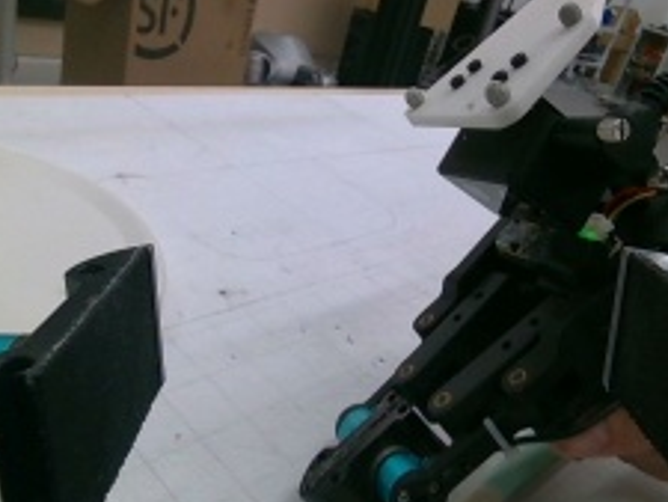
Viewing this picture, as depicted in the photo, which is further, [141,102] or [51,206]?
[141,102]

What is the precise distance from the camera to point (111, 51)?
5.752 ft

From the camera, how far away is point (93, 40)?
1.778 meters

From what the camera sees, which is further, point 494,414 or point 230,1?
point 230,1

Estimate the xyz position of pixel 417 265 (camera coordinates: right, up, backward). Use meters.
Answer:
(0.046, -0.008, -0.358)

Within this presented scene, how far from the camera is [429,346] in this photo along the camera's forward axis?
0.664 feet

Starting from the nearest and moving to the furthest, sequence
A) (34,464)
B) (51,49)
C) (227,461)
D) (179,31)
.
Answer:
(34,464) < (227,461) < (179,31) < (51,49)

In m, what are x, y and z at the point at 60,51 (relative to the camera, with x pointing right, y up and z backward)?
(-1.089, 0.792, -2.552)

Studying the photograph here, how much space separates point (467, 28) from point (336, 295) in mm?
3641

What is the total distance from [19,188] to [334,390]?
0.568 feet

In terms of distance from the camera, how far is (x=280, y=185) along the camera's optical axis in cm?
40.5

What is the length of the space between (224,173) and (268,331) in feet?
0.517

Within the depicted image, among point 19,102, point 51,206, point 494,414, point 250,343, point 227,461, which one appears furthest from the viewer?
point 19,102

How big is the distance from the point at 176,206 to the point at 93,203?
5.2cm

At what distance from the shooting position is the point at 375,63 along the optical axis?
153.2cm

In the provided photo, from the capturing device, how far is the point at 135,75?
179.0cm

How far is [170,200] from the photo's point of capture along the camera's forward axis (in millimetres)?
349

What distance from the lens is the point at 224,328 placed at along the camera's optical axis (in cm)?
26.1

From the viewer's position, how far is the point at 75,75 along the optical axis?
1868 millimetres

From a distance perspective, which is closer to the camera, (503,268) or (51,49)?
(503,268)

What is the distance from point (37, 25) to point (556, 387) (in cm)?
273.3

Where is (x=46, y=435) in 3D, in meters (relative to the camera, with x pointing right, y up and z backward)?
(-0.029, -0.019, -0.064)

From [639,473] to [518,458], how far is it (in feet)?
0.173
